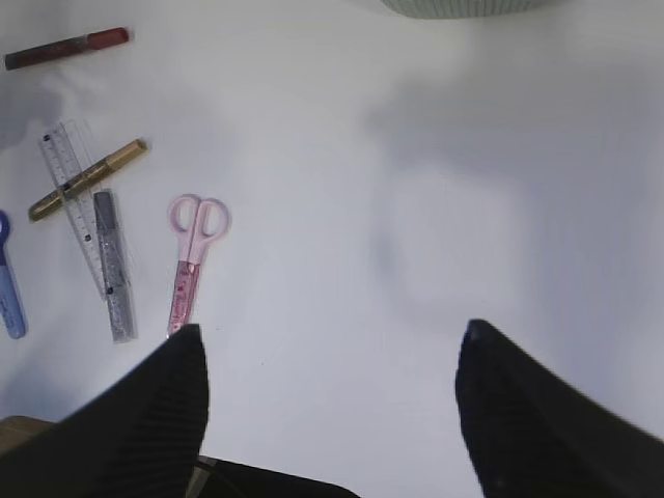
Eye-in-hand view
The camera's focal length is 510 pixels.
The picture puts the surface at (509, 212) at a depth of 35.9 cm.
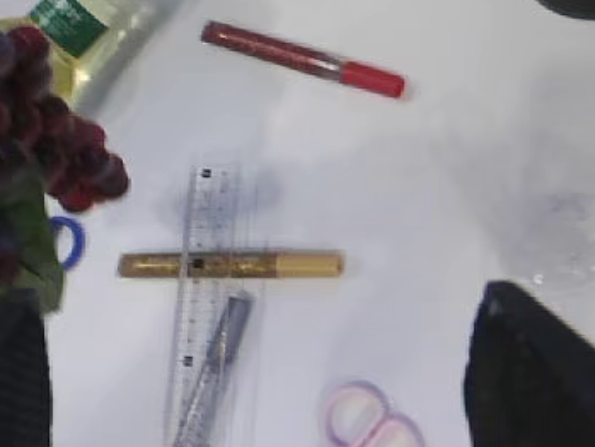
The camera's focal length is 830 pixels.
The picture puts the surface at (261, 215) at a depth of 45.9 cm.
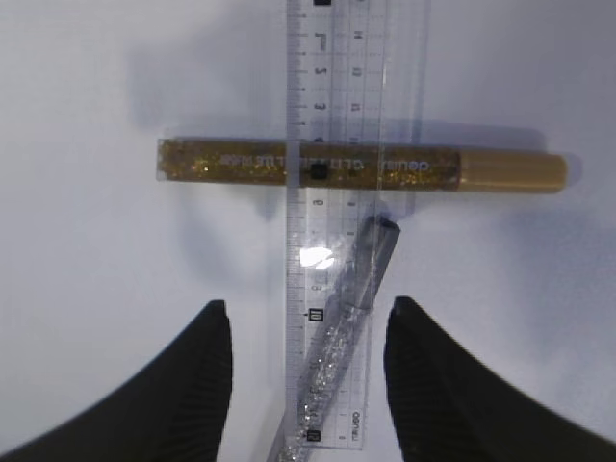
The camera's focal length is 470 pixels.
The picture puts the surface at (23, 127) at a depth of 16.8 cm.
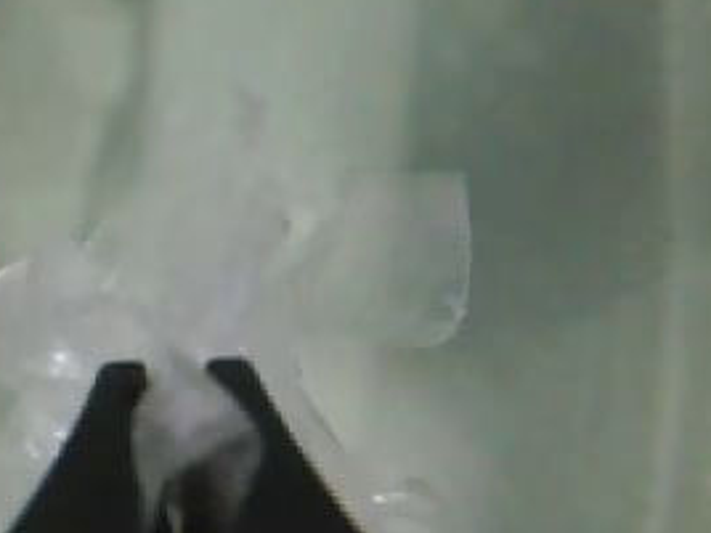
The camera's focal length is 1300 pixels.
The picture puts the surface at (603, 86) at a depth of 21.3 cm.
